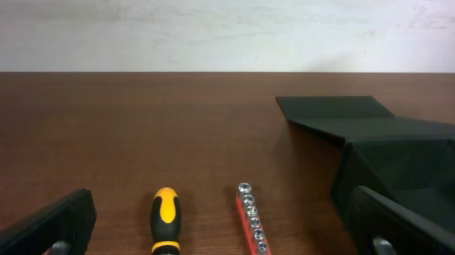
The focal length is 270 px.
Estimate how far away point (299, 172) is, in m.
0.353
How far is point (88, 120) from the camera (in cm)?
43.2
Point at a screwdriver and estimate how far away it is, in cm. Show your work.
Location: (166, 219)
Edge pixels: (150, 221), (180, 221)
Apparent size = 180 - 150 = 30 px
Physical size ≈ 2.9 cm
Distance = focal length · physical size / apparent size = 270 · 2.9 / 30 = 26.1 cm
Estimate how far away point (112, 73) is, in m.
0.587
